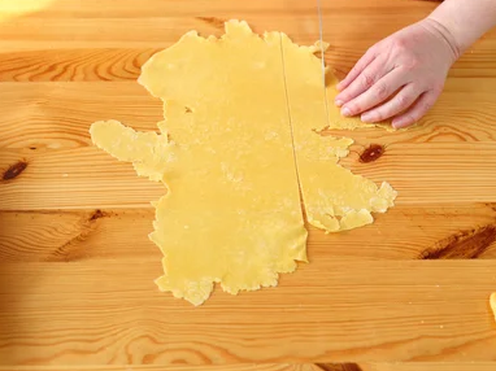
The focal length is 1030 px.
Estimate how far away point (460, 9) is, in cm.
126.1
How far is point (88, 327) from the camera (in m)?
1.058
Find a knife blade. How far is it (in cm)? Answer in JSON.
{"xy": [321, 30], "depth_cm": 132.5}
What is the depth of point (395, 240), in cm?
112.7
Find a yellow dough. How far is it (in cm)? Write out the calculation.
Location: (240, 161)
Edge pixels: (227, 23), (253, 288)
Size in the image = sqrt((253 - 227)^2 + (288 - 23)^2) = 266 px
Actual size: about 30.7 cm
Depth = focal length * actual size / size in the image = 1030 * 30.7 / 266 = 118.9 cm
